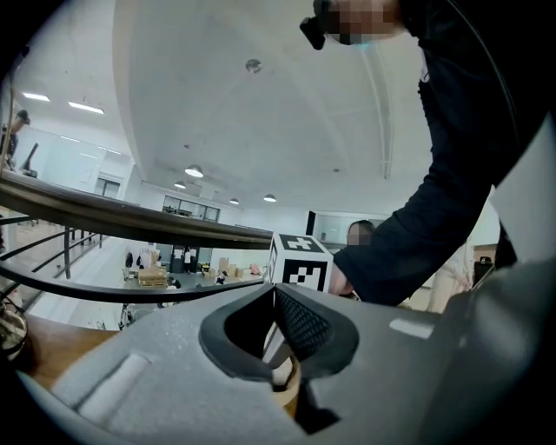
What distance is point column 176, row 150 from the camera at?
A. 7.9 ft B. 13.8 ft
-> B.
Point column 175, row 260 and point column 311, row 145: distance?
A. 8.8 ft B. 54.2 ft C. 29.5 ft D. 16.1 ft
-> C.
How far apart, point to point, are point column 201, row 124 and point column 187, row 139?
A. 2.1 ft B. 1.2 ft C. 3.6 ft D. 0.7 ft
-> C.
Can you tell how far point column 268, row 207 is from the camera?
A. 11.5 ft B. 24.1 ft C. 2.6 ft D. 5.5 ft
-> B.
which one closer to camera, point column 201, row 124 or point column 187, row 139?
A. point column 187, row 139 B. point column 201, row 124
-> B.
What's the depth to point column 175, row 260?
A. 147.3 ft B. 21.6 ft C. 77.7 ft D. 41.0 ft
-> B.
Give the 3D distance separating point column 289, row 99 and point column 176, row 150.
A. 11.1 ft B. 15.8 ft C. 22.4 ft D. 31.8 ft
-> B.
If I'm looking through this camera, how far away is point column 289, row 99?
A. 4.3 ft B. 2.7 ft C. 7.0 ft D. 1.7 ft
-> C.
